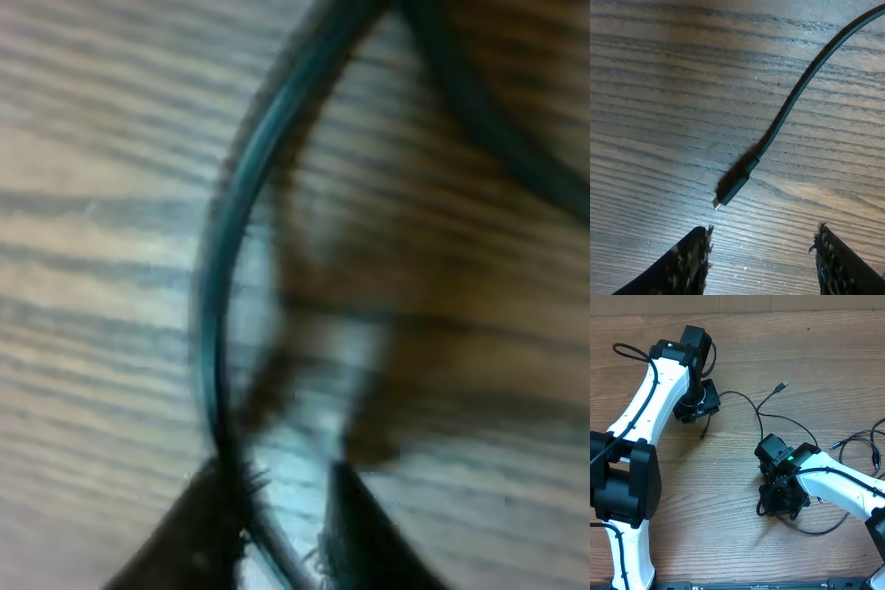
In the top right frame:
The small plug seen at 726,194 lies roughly 3.1 inches from the fingertips.
